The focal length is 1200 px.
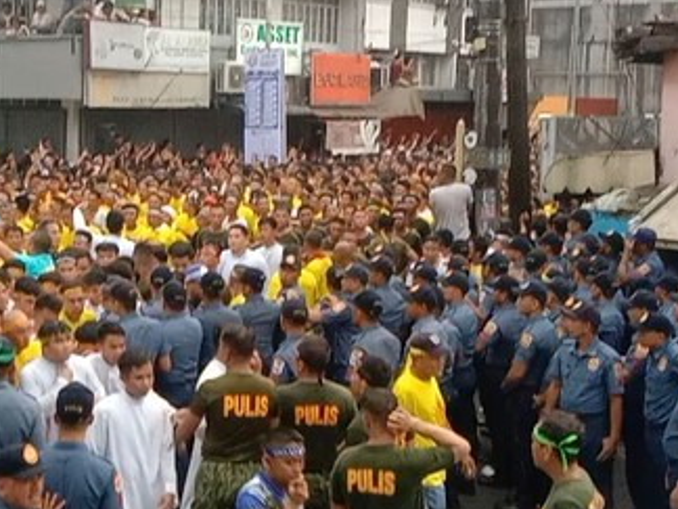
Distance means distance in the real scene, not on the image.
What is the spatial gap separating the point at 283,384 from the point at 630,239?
6.33 metres

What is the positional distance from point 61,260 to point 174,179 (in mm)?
8881

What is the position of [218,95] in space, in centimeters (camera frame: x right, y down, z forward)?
(-300, -397, 2984)

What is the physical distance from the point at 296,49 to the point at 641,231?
19340 millimetres

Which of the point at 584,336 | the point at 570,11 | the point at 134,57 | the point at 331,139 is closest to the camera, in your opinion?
the point at 584,336

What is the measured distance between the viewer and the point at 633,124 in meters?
20.8

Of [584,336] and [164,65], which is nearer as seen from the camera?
[584,336]

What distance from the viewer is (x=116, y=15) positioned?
87.6 ft

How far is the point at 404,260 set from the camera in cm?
1147

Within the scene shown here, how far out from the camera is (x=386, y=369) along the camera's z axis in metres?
6.16

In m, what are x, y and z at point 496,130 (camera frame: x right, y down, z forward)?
(1.85, -1.47, 14.56)

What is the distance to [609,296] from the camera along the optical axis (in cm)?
1033

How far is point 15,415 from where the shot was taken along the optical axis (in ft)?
19.3

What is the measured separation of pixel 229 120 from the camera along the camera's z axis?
31.6 metres

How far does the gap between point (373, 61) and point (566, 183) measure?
1658cm

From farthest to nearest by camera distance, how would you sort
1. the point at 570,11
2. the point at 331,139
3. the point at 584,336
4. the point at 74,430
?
the point at 570,11 > the point at 331,139 > the point at 584,336 > the point at 74,430

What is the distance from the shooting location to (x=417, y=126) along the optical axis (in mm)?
36873

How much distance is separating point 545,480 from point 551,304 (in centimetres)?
136

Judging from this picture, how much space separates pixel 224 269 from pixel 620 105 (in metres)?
29.6

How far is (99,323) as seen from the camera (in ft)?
24.0

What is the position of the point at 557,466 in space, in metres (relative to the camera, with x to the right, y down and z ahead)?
(0.90, 0.88, 5.23)

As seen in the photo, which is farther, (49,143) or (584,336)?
(49,143)

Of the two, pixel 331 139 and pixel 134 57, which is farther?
pixel 331 139
